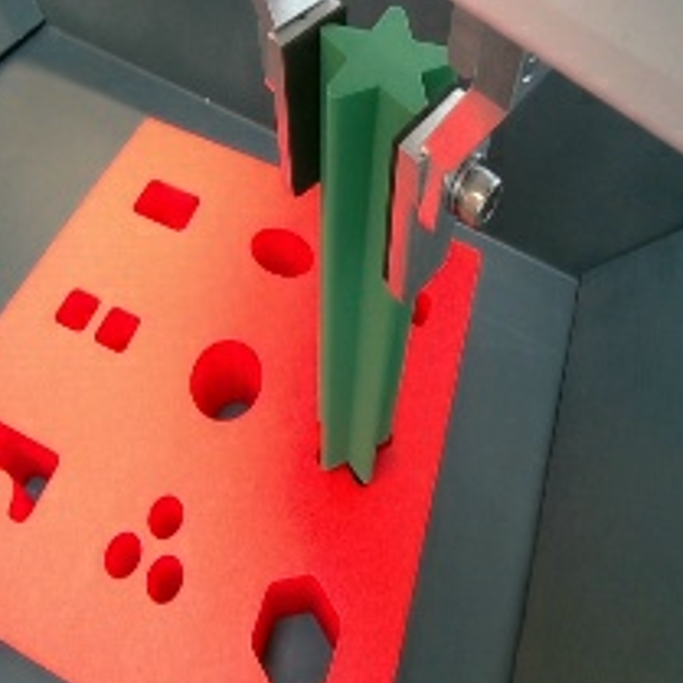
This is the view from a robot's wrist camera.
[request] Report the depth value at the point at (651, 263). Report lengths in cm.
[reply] ~31.9 centimetres
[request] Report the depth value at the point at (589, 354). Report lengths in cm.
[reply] ~31.6 centimetres
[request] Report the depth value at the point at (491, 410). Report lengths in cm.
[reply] ~31.4 centimetres
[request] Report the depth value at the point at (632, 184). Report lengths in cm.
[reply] ~31.8 centimetres
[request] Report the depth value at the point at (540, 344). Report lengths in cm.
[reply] ~33.7 centimetres
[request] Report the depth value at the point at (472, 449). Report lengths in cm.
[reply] ~30.2 centimetres
